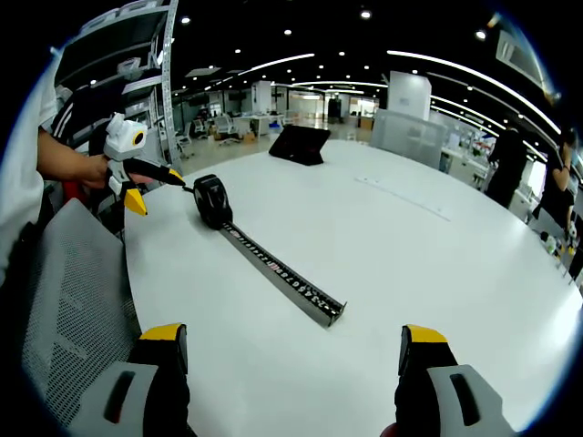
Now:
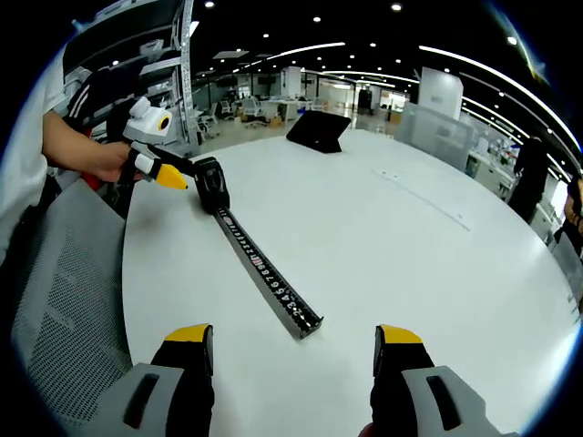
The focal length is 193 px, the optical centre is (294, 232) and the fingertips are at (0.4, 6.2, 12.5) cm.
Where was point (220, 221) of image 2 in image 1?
[228, 235]
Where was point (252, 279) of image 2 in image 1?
[271, 282]
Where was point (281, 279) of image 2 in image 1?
[301, 279]
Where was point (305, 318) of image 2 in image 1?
[329, 307]
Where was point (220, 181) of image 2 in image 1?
[224, 197]
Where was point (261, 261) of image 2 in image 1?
[278, 266]
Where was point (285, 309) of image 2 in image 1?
[311, 303]
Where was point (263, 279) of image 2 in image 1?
[284, 280]
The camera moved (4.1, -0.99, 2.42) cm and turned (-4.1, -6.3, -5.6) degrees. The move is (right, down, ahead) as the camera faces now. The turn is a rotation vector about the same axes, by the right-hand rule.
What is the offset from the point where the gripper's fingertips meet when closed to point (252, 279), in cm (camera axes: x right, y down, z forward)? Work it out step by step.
Match in image 1: (271, 282)
Lens distortion: small
Corrected for the turn = (271, 282) rotated by (4.1, 6.3, 5.6) degrees = (289, 266)
Parallax in x = 289 − 252 = 37 px
Pixels from centre = 289 − 294 = -5 px
Depth = (focal length × move right − pixels from centre × move ahead) / parallax = (193 × 4.1 − (-5) × 2.42) / 37 = (791.3 − (-12.1)) / 37 = 803.4 / 37 = 21.7 cm
Right of the camera ≈ -4.8 cm
Down from the camera ≈ 5.5 cm
From the fingertips = (right, down, depth) − fingertips = (-4.8, 5.5, 21.7) − (0.4, 6.2, 12.5) = (-5.2, -0.7, 9.2) cm
Between the fingers? no
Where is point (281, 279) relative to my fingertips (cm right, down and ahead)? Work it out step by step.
Match in image 1: (301, 279)
Lens distortion: small
Corrected for the turn = (301, 279) rotated by (4.1, 6.3, 5.6) degrees = (318, 266)
Parallax in x = 318 − 281 = 37 px
Pixels from centre = 318 − 294 = 24 px
Depth = (focal length × move right − pixels from centre × move ahead) / parallax = (193 × 4.1 − 24 × 2.42) / 37 = (791.3 − 58.08) / 37 = 733.22 / 37 = 19.8 cm
Right of the camera ≈ -1.3 cm
Down from the camera ≈ 5.0 cm
From the fingertips = (right, down, depth) − fingertips = (-1.3, 5.0, 19.8) − (0.4, 6.2, 12.5) = (-1.7, -1.2, 7.3) cm
Between the fingers? no
